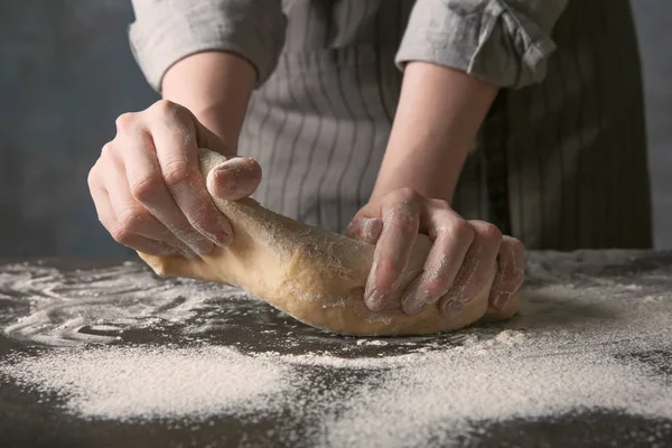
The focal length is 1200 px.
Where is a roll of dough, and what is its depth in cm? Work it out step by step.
Position in the image: (310, 273)
Edges: (139, 253), (512, 314)
Span in the image = √((512 - 139)² + (314 - 253)²) = 378 px
Actual span ≈ 23.0 cm
Depth = focal length × actual span / span in the image = 1200 × 23.0 / 378 = 73.0 cm
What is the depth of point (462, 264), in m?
0.742
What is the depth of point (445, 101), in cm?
85.4
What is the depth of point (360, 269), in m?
0.727
